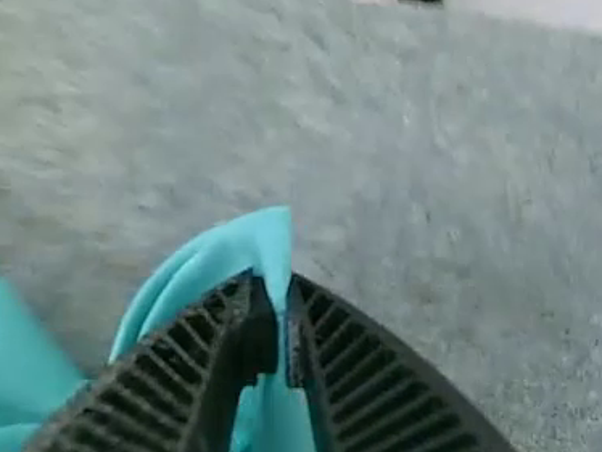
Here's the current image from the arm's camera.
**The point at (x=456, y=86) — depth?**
Roughly 31.4 centimeters.

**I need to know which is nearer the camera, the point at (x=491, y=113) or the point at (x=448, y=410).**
The point at (x=448, y=410) is closer to the camera.

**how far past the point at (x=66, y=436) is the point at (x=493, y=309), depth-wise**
By about 18.4 centimeters.

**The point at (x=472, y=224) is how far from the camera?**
The depth is 29.1 centimeters.

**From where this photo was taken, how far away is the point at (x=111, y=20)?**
Around 28.9 centimeters.

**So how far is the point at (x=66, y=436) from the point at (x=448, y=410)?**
Approximately 5.0 centimeters.

